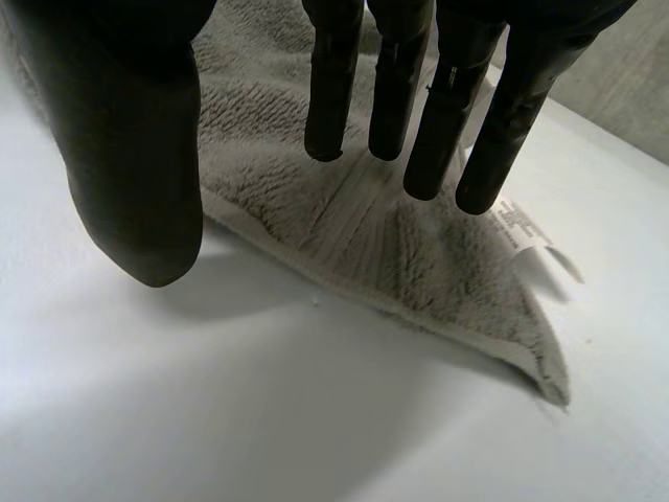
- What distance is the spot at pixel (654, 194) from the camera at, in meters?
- 0.472 m
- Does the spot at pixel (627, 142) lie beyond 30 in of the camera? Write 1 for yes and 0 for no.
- 0
